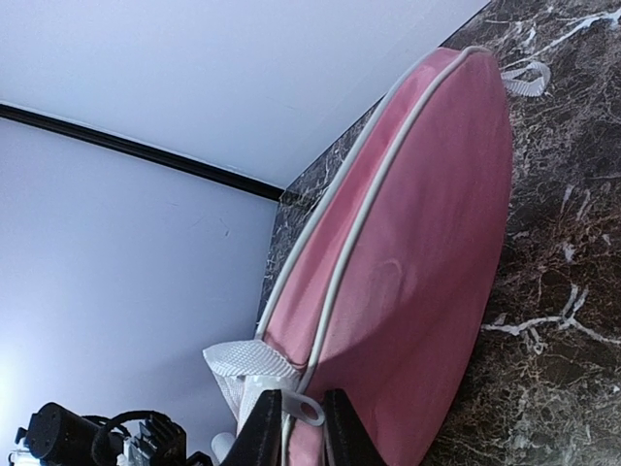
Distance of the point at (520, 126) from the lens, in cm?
24.4 cm
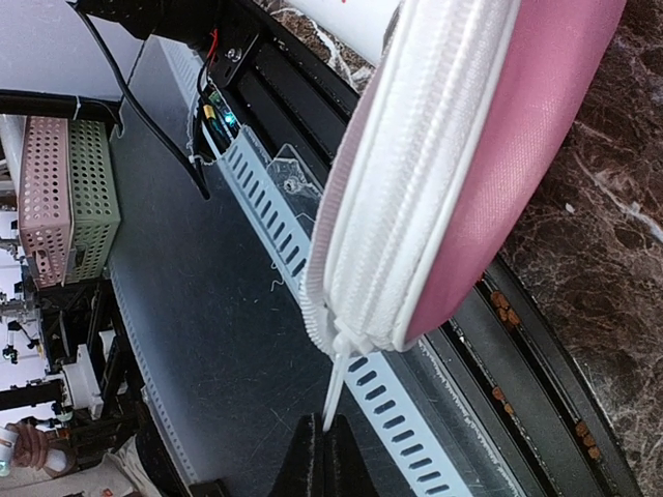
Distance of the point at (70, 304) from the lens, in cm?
236.3 cm
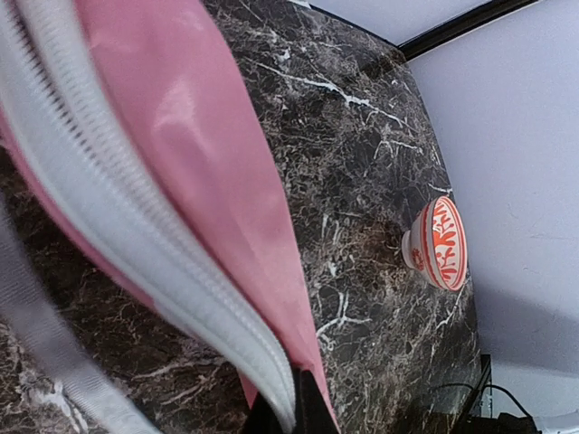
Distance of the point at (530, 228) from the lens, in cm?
48.2 cm
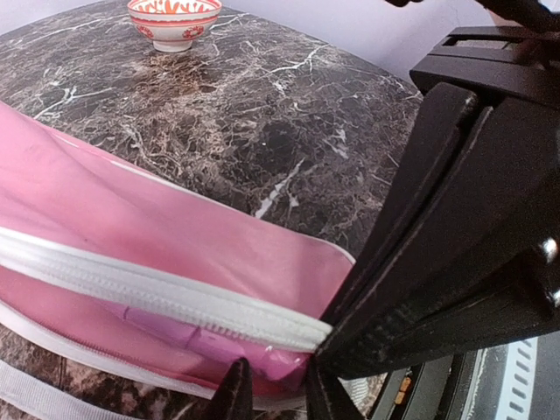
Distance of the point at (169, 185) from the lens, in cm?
16.8 cm
